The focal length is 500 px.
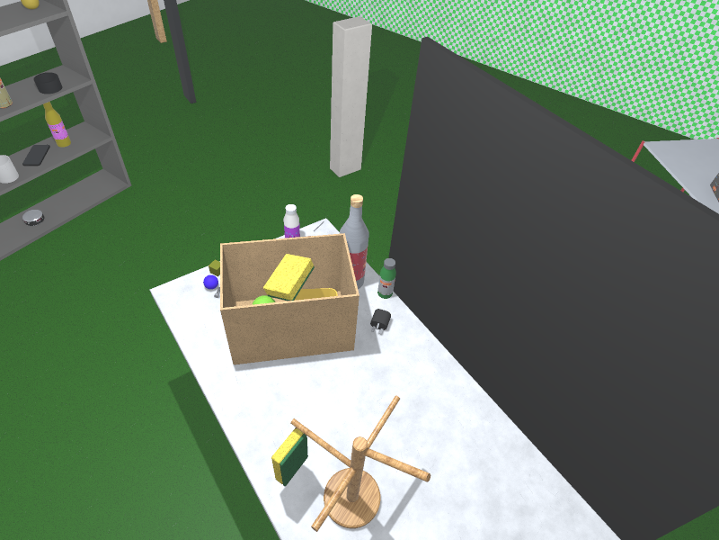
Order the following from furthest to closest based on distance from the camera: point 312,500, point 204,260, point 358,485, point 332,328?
1. point 204,260
2. point 332,328
3. point 312,500
4. point 358,485

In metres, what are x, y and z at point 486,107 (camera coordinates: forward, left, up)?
(1.259, -0.321, 0.410)

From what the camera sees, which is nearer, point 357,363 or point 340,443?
point 340,443

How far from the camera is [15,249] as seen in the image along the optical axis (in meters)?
2.252

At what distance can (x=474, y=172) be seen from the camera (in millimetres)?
1387

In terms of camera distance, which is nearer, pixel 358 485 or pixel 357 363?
pixel 358 485

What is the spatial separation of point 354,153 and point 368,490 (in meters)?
2.000

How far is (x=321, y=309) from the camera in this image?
111.6cm

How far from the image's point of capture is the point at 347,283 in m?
1.237

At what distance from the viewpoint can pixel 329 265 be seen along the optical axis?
1.306 m

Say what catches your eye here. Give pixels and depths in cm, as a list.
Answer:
- bottle (291,222): 141.8 cm
- charger (380,319): 129.5 cm
- sponge (288,277): 115.1 cm

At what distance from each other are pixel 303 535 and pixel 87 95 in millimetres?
2165

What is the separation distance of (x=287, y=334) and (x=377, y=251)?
4.215 ft

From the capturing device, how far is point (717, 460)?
3.617 ft

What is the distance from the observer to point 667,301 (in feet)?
3.457

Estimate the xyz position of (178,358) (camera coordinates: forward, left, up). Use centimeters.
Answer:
(194.2, 70.5, -34.5)

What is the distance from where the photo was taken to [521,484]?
3.501ft

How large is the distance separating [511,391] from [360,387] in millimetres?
684
